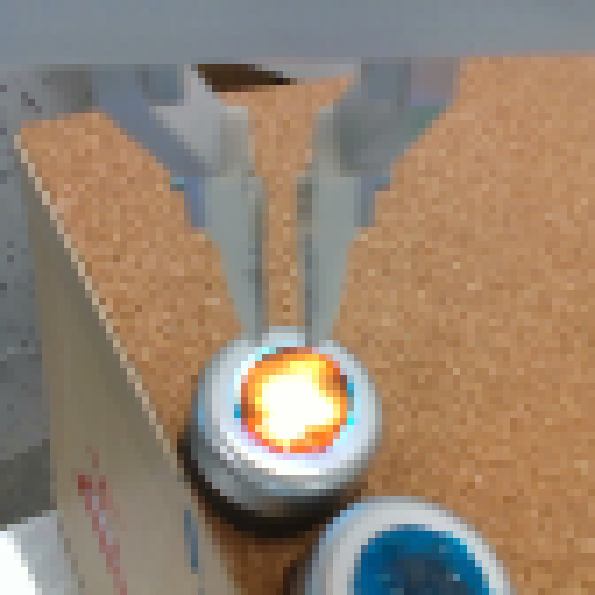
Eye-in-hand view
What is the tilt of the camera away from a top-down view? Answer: 39 deg
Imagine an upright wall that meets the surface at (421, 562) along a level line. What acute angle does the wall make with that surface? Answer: 84 deg
